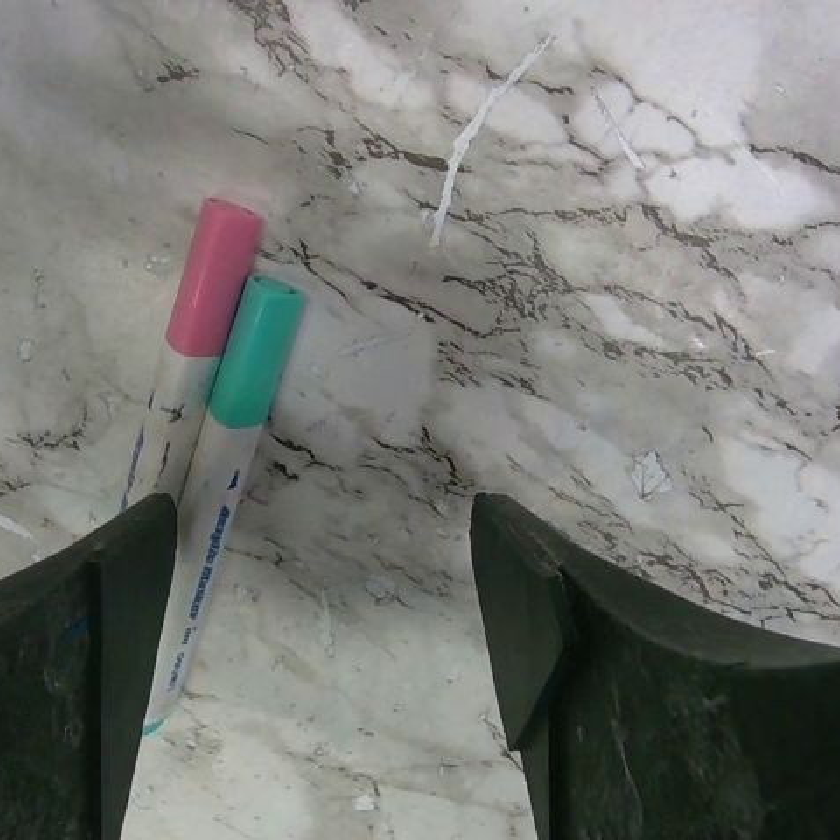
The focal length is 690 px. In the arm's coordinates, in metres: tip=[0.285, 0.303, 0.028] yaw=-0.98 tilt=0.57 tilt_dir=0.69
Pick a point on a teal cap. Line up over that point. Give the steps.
Teal cap: pixel (272, 307)
Going straight down, the gripper lands at: (327, 485)
Gap right in the picture ≈ -0.010 m
Gap up in the picture ≈ 0.043 m
Picture right, in the arm's axes = (cos(yaw), sin(yaw)) = (cos(-0.98), sin(-0.98)) = (0.557, -0.830)
Picture up, in the arm's axes = (-sin(yaw), cos(yaw)) = (0.830, 0.557)
Move = gap right * picture right + gap up * picture up = -0.010 * (0.557, -0.830) + 0.043 * (0.830, 0.557) = (0.030, 0.032) m
Target = tip + move = (0.285, 0.303) + (0.030, 0.032) = (0.315, 0.335) m
Length of the move = sqrt(0.030^2 + 0.032^2) = 0.044 m
Already lined up (within 0.02 m)? 0.044 >= 0.02, so no
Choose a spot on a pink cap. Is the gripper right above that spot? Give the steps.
Pink cap: pixel (230, 231)
Going straight down, the gripper lands at: (327, 485)
Gap right in the picture ≈ -0.018 m
Gap up in the picture ≈ 0.057 m
Picture right, in the arm's axes = (cos(yaw), sin(yaw)) = (cos(-0.98), sin(-0.98)) = (0.557, -0.830)
Picture up, in the arm's axes = (-sin(yaw), cos(yaw)) = (0.830, 0.557)
Move = gap right * picture right + gap up * picture up = -0.018 * (0.557, -0.830) + 0.057 * (0.830, 0.557) = (0.037, 0.047) m
Target = tip + move = (0.285, 0.303) + (0.037, 0.047) = (0.322, 0.350) m
Length of the move = sqrt(0.037^2 + 0.047^2) = 0.060 m
Lined up (within 0.02 m)? 0.060 >= 0.02, so no
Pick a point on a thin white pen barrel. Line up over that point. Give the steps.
Thin white pen barrel: pixel (182, 385)
Going straight down, the gripper lands at: (327, 485)
Gap right in the picture ≈ -0.029 m
Gap up in the picture ≈ 0.027 m
Picture right, in the arm's axes = (cos(yaw), sin(yaw)) = (cos(-0.98), sin(-0.98)) = (0.557, -0.830)
Picture up, in the arm's axes = (-sin(yaw), cos(yaw)) = (0.830, 0.557)
Move = gap right * picture right + gap up * picture up = -0.029 * (0.557, -0.830) + 0.027 * (0.830, 0.557) = (0.006, 0.039) m
Target = tip + move = (0.285, 0.303) + (0.006, 0.039) = (0.291, 0.342) m
Length of the move = sqrt(0.006^2 + 0.039^2) = 0.039 m
Already lined up (within 0.02 m)? 0.039 >= 0.02, so no
